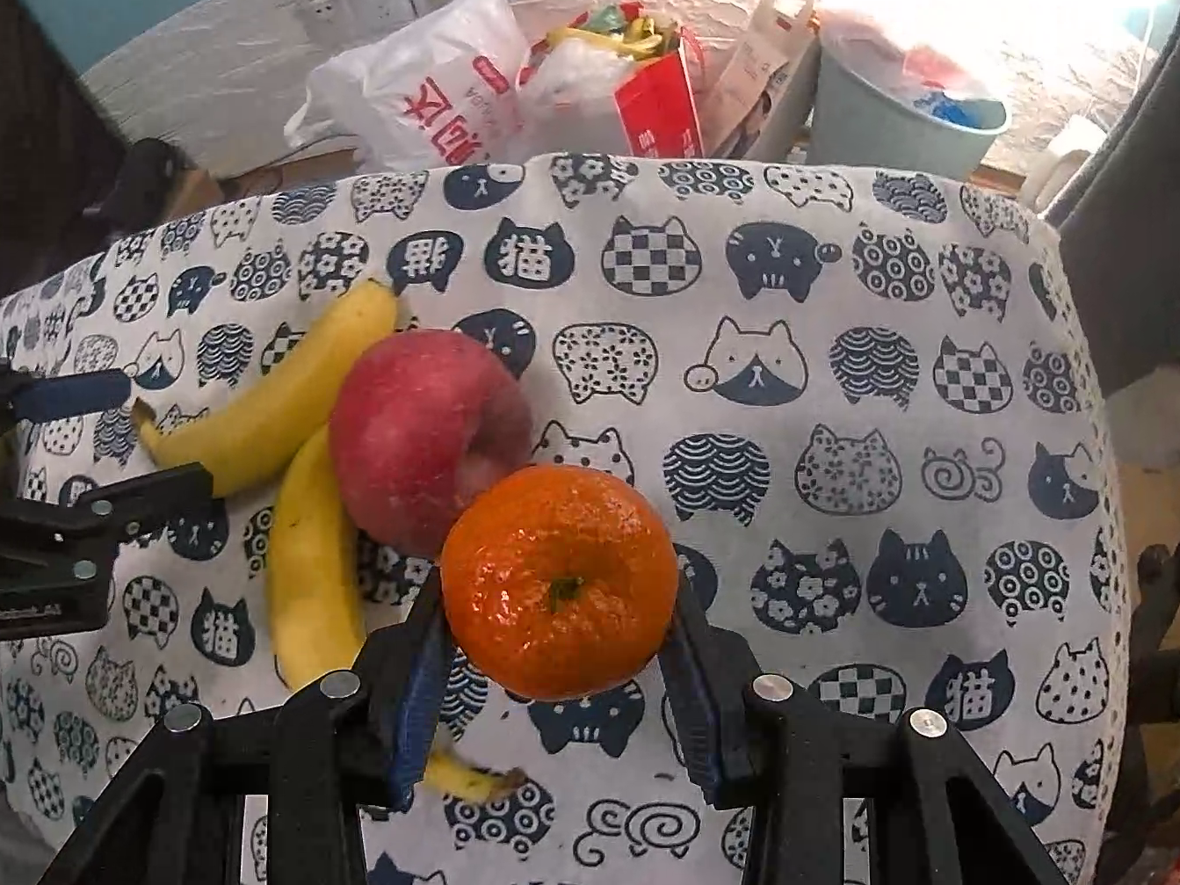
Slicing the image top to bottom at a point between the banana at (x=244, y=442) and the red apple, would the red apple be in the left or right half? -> right
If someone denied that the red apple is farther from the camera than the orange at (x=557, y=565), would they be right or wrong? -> wrong
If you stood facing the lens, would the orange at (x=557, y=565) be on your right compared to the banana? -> no
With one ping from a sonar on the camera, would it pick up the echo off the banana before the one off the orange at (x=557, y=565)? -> no
